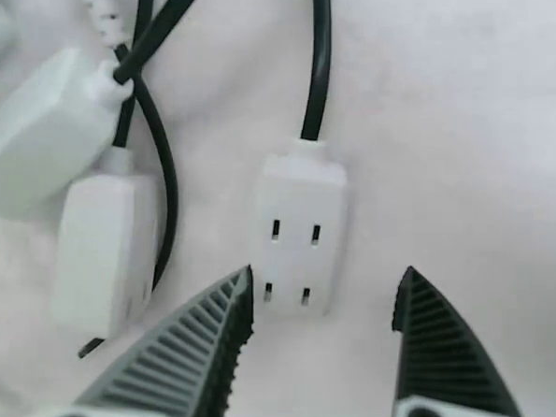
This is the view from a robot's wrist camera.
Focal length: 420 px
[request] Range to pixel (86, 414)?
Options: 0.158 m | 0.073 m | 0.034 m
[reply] 0.073 m
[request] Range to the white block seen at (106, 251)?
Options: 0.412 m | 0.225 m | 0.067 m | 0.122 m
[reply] 0.122 m
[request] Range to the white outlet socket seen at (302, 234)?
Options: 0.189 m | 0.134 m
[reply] 0.134 m
